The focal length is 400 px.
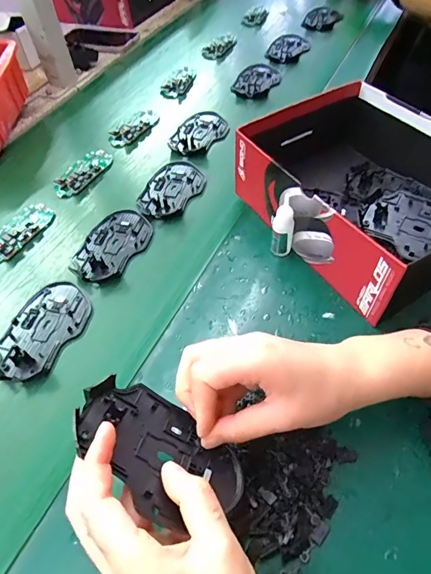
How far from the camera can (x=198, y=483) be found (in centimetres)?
23.5

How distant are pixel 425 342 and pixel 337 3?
1.026m

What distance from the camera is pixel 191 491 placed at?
229 mm

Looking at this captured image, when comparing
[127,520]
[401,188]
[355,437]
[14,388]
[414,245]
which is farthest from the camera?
[401,188]

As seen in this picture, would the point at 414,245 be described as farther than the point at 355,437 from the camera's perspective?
Yes

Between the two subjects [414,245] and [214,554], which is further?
[414,245]

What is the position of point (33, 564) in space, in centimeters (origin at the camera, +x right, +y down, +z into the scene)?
(-12.5, 19.0, 27.4)

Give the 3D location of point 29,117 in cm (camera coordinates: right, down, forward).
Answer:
(-30.6, -27.9, 65.4)

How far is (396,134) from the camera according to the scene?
0.473 m

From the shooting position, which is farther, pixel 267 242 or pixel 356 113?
pixel 356 113

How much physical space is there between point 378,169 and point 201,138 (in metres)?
0.256

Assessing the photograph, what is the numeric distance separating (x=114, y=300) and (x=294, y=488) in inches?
9.83

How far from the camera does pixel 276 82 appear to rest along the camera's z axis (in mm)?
702

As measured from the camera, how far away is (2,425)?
343 mm

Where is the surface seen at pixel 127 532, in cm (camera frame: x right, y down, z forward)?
(-4.5, 12.6, 20.4)

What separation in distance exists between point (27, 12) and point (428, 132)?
1.991 ft

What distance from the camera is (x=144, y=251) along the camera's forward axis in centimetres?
46.2

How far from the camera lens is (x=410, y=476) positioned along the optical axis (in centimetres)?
30.2

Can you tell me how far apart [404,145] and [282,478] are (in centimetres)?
39.5

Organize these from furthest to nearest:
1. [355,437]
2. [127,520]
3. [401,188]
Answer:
[401,188], [355,437], [127,520]

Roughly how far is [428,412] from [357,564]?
121 millimetres

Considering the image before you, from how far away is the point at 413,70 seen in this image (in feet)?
3.335

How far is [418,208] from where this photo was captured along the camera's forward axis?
0.437 m
